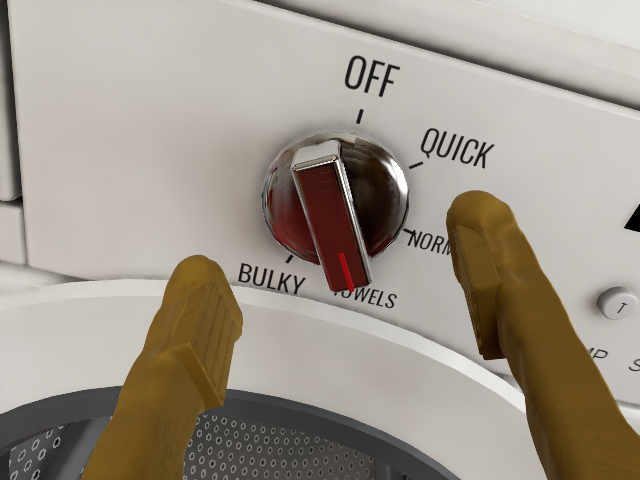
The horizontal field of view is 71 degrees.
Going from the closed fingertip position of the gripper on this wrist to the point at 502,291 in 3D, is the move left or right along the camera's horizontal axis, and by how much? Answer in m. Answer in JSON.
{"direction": "right", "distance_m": 0.032}

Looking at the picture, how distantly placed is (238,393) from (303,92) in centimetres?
16.4

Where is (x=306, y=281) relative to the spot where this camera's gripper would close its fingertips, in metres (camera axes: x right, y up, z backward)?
(-0.012, -0.011, -0.077)

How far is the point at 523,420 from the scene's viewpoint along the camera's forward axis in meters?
0.242

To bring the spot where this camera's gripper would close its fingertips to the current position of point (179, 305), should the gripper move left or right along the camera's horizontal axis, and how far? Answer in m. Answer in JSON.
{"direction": "left", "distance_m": 0.043}

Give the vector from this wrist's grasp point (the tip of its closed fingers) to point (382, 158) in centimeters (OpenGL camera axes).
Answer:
(1.9, 4.0, -3.8)

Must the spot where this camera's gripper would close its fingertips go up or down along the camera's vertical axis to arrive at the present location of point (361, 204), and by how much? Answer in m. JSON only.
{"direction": "up", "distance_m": 0.023}

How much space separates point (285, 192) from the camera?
18.0 cm

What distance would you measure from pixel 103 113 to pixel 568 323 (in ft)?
0.578

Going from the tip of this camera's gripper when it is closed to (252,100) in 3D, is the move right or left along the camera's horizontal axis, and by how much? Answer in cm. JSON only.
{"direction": "left", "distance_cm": 3.1}

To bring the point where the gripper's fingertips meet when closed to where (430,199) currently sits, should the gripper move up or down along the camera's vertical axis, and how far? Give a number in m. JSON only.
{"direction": "up", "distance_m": 0.026}

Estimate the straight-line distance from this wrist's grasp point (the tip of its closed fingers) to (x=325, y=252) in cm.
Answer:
3.5

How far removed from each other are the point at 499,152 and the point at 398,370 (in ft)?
0.392

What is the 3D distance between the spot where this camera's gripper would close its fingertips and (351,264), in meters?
0.037

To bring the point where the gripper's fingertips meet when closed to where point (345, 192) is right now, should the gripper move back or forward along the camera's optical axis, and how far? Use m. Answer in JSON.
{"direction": "forward", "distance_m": 0.023}

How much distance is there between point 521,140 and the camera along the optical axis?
0.176 meters

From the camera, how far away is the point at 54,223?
203 millimetres

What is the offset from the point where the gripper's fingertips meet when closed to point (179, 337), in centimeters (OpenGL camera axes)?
(-3.9, -1.5, 2.9)

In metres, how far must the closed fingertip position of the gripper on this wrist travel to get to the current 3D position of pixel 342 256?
0.035

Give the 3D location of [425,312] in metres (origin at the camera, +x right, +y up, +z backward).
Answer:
(0.052, -0.035, -0.219)
